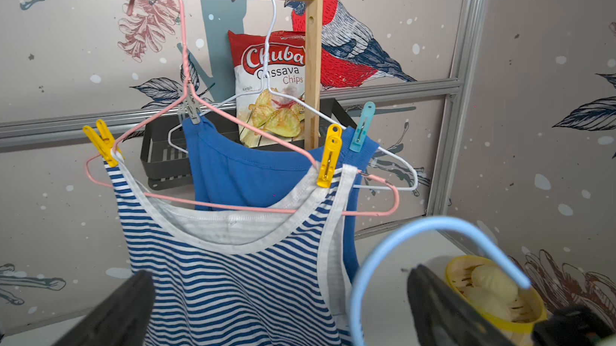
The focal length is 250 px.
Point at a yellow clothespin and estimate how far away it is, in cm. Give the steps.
Location: (331, 149)
Endpoints: (324, 187), (337, 125)
Size in pixels = sqrt((337 - 324)**2 + (187 - 125)**2) = 63 px
Real size ~ 5.7 cm
Distance from the camera = focal length * real size / size in pixels = 250 * 5.7 / 63 = 22.6 cm
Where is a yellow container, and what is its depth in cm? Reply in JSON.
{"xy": [529, 312], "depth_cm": 49.2}
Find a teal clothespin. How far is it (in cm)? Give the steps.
Location: (369, 109)
Endpoints: (354, 151), (371, 102)
Size in pixels = sqrt((371 - 354)**2 + (151 - 102)**2) = 52 px
Real size ~ 5.7 cm
Distance from the camera = focal length * real size / size in pixels = 250 * 5.7 / 52 = 27.4 cm
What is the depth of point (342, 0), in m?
0.581
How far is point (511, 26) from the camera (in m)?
0.583
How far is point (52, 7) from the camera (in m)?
0.443
